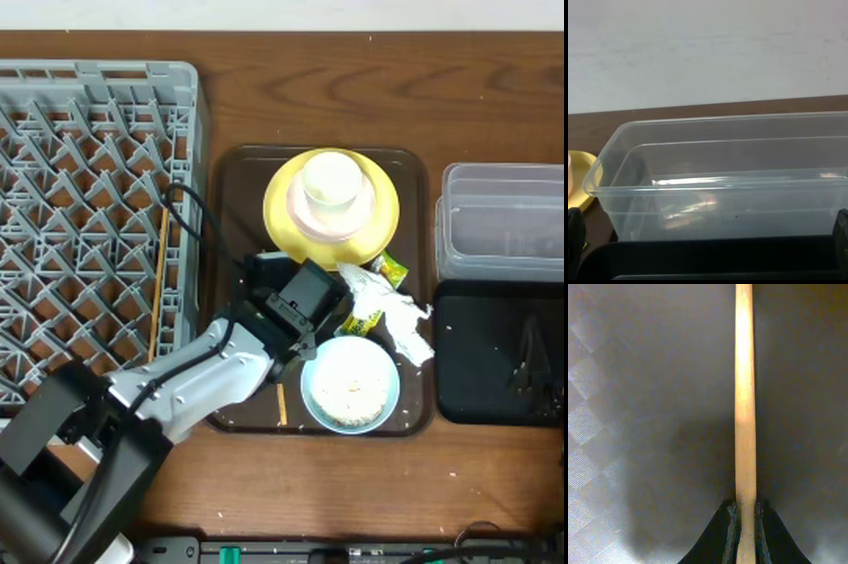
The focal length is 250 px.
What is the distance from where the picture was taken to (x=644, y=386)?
0.099 metres

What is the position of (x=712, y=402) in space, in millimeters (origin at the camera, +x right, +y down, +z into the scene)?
(2, -8, 96)

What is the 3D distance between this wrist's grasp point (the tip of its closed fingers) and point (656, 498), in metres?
0.032

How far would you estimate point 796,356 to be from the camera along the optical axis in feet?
0.297

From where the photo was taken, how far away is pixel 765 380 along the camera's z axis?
3.64 inches

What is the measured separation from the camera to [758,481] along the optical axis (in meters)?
0.094

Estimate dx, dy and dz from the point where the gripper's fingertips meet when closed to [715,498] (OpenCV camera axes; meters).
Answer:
(-0.009, -0.005, 0.003)

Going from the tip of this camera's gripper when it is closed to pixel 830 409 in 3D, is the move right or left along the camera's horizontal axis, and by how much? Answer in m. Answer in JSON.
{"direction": "right", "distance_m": 0.034}

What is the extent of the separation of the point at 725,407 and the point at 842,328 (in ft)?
0.173

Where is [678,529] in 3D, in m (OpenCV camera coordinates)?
(-0.011, 0.041, 0.099)

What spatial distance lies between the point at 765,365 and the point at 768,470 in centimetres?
3.9

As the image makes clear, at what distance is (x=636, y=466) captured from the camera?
10.1cm

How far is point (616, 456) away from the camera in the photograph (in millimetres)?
101

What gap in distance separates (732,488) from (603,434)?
5.3cm

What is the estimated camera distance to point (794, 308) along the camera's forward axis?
90 mm

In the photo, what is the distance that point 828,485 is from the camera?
91 mm

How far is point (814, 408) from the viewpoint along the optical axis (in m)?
0.090

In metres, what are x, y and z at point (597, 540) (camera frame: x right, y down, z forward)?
(-0.042, 0.045, 0.104)

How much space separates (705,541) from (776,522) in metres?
0.021

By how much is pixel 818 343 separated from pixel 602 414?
0.085 m
